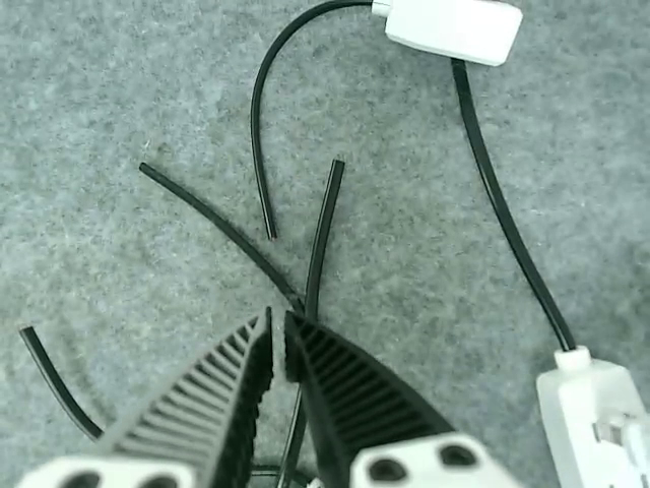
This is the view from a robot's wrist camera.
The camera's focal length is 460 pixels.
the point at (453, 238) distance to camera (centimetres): 17.3
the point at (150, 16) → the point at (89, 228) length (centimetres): 8.7
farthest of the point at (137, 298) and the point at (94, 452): point at (137, 298)
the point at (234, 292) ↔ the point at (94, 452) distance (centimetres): 9.7
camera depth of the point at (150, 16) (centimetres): 18.4
